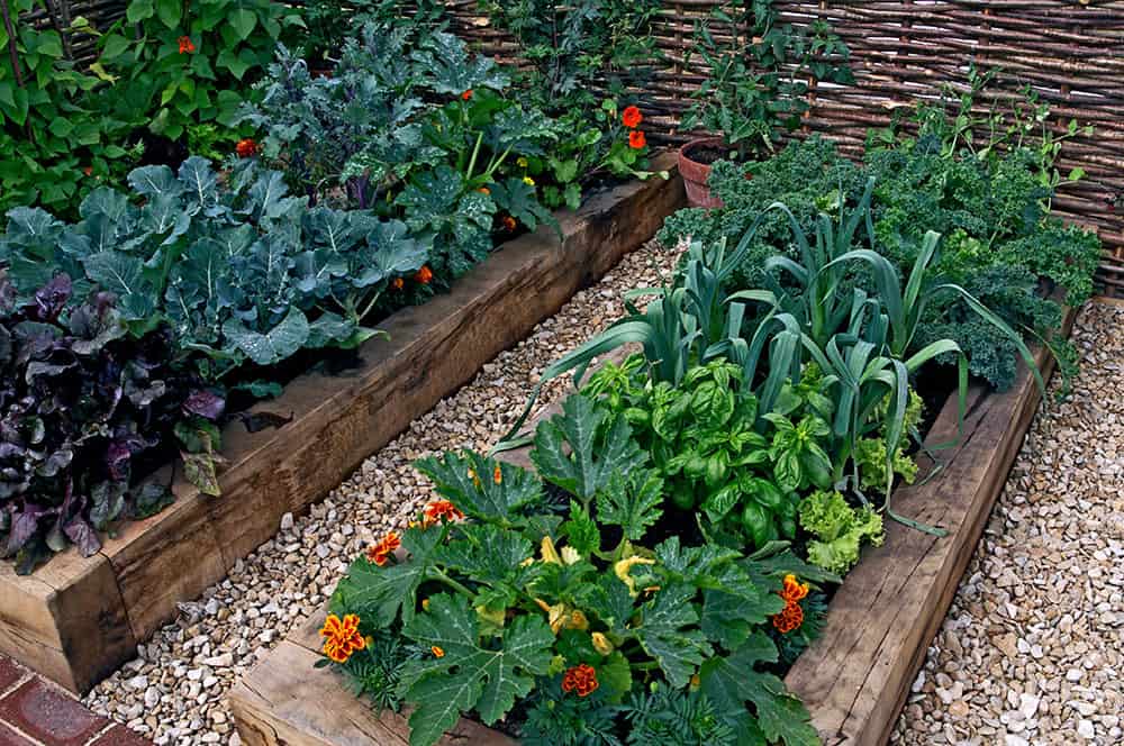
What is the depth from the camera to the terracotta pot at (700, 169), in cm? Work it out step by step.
Edges: (701, 137), (699, 207)
True size across the line of sight ≈ 28.3 cm
Size in the image = √((701 − 699)² + (207 − 137)²) = 70 px
Focal length ≈ 1080 px
Depth = focal length × true size / size in the image = 1080 × 28.3 / 70 = 436.6 cm
